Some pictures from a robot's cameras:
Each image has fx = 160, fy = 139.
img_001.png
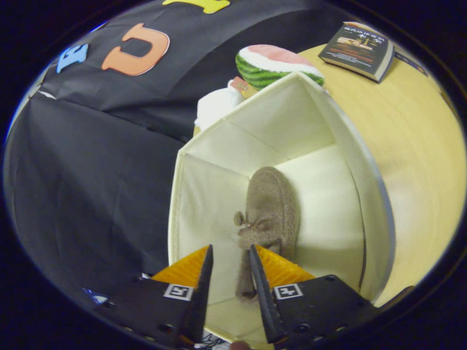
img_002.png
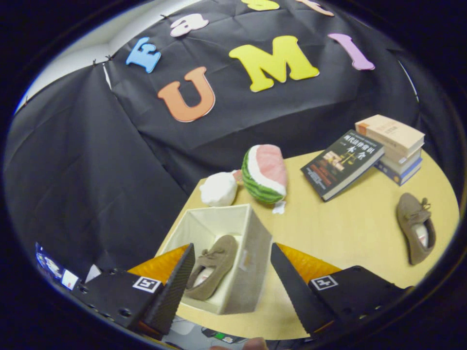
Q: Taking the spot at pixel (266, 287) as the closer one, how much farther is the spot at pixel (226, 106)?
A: 47.0 centimetres
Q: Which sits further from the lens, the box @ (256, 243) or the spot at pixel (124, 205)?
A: the spot at pixel (124, 205)
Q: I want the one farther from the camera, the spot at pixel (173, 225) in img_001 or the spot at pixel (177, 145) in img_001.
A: the spot at pixel (177, 145) in img_001
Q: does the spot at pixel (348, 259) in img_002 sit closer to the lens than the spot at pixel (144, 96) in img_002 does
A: yes
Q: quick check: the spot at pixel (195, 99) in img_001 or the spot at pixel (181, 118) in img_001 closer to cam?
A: the spot at pixel (195, 99) in img_001
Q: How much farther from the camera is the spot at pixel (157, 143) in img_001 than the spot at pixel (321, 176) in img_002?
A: 37.6 centimetres
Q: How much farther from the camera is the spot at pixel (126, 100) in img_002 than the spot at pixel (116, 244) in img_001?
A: 19.0 centimetres
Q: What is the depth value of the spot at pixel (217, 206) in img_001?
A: 21.2 centimetres
